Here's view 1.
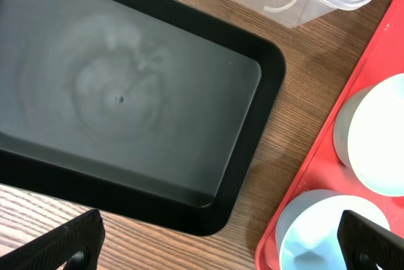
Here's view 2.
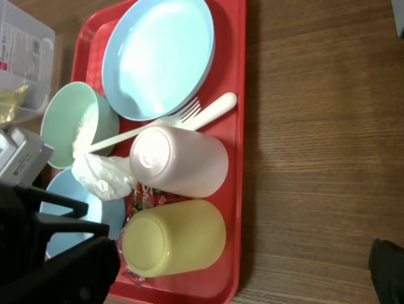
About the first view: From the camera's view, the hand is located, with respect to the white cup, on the left.
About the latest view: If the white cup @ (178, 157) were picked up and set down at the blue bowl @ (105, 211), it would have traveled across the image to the left.
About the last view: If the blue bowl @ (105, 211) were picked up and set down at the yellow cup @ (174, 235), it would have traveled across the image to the right.
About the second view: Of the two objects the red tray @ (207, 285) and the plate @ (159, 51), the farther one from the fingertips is the plate.
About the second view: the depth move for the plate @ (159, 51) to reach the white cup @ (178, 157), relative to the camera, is closer
